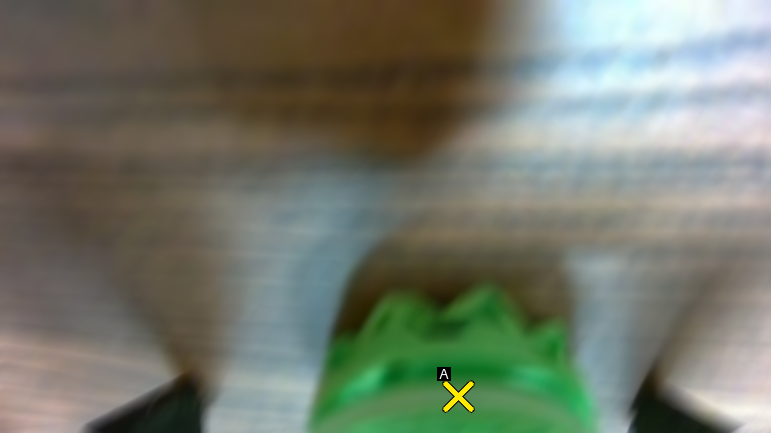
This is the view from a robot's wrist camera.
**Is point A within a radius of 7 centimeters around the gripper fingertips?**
Yes.

